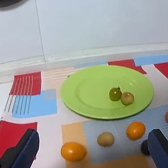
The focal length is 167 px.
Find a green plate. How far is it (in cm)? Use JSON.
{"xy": [84, 90], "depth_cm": 41.0}
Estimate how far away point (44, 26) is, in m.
0.436
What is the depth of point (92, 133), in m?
0.299
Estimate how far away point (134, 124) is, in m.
0.277
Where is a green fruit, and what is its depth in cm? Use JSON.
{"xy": [115, 94], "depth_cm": 36.3}
